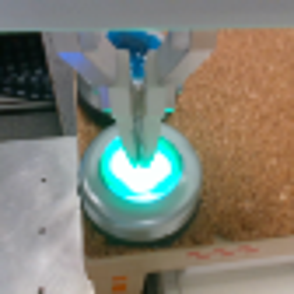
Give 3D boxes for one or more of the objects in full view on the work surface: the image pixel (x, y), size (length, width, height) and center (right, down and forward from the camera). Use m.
1. round silver push light: [127, 201]; [0.067, 0.060, 0.041]; [-0.004, 0.023, 0.211] m

